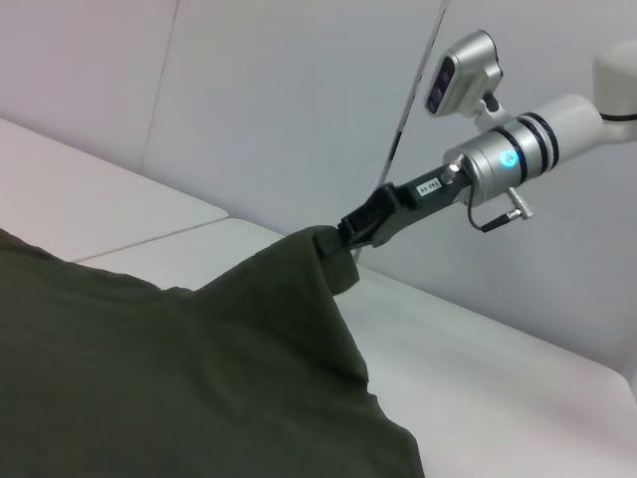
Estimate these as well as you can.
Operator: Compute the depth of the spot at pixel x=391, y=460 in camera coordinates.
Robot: 410 millimeters
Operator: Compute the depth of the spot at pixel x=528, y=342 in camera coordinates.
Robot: 769 millimeters
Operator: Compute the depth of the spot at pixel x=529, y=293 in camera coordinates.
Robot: 795 millimeters
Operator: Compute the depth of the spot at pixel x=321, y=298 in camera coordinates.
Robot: 501 millimeters
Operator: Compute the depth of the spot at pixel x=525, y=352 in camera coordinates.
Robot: 730 millimeters
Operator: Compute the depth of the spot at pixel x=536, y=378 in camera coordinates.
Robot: 661 millimeters
